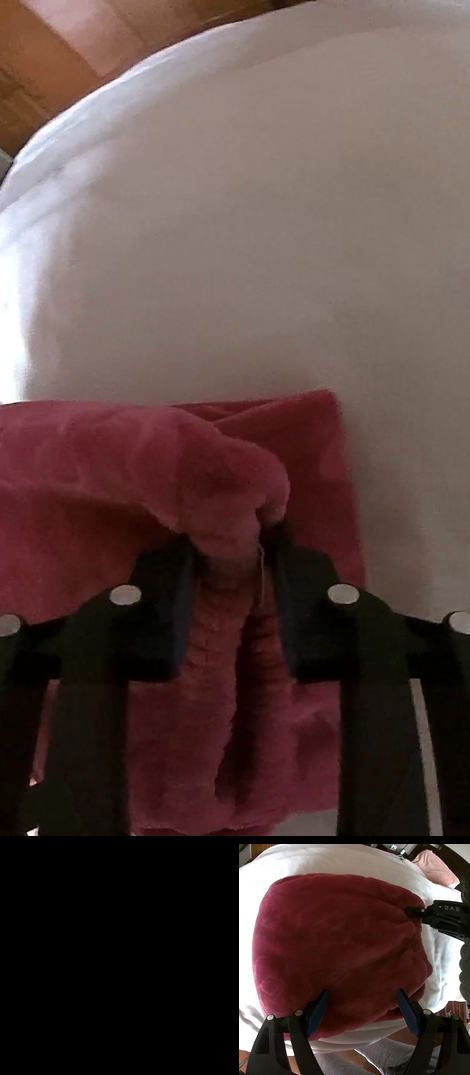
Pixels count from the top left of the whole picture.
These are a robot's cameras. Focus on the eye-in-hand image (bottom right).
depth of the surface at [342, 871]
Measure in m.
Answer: 0.257
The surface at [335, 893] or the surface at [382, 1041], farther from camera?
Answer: surface at [382, 1041]
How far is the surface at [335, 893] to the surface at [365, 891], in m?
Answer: 0.047
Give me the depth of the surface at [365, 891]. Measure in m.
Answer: 0.146
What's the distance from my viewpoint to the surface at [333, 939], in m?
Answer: 0.130
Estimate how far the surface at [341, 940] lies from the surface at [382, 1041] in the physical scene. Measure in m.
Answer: 0.431
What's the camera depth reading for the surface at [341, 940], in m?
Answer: 0.132
